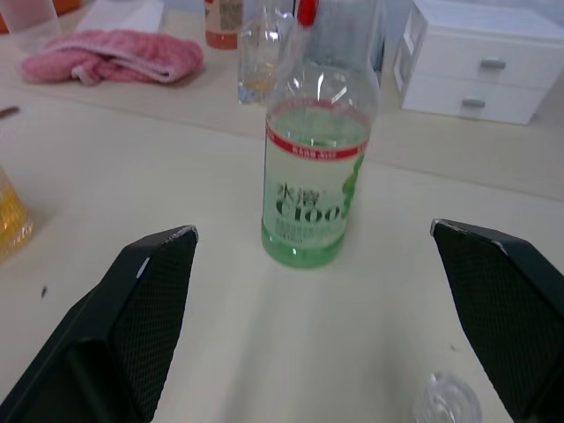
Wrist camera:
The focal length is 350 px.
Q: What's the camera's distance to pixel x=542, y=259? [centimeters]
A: 6.9 cm
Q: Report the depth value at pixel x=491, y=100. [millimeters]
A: 422 mm
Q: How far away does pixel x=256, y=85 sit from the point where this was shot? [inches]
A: 16.3 in
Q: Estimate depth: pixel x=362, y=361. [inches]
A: 8.0 in
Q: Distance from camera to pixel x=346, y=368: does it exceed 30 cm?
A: no
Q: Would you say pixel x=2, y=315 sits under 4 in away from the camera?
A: no
